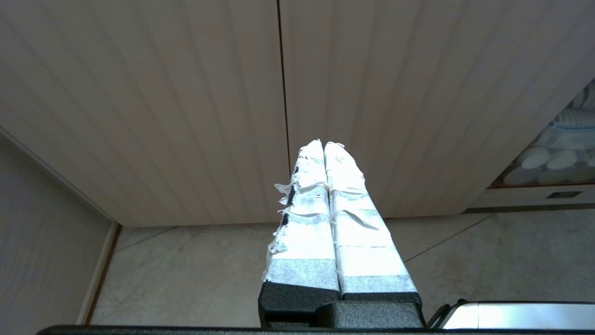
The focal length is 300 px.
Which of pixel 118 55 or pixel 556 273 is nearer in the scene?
pixel 118 55

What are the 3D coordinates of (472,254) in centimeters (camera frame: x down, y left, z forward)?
(20.8, -44.2, 76.1)

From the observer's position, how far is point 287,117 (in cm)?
44.7

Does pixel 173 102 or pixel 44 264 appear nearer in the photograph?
pixel 173 102

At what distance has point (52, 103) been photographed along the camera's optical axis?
41.5 cm

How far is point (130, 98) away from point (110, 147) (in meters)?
0.135

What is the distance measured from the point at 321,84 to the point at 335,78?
0.066 ft

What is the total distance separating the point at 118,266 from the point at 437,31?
846 mm

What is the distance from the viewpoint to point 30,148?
19.68 inches

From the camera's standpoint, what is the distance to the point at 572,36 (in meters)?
0.354

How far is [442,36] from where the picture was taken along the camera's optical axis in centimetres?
34.6

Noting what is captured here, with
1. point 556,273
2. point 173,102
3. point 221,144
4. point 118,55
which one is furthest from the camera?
point 556,273

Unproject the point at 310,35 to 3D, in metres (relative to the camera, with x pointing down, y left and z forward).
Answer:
(-0.154, -0.014, 0.339)

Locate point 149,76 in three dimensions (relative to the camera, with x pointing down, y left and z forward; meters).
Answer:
(-0.121, 0.187, 0.378)

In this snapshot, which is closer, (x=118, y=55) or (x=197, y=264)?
(x=118, y=55)

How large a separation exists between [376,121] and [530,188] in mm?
536

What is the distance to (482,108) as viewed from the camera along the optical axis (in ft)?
1.475

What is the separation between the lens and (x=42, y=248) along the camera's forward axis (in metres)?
0.587

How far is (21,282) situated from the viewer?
0.541m

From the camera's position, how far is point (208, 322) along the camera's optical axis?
69.1 centimetres

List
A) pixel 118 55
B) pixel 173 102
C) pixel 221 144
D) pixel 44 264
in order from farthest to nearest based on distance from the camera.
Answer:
pixel 44 264 → pixel 221 144 → pixel 173 102 → pixel 118 55

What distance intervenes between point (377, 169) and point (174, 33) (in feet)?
1.340
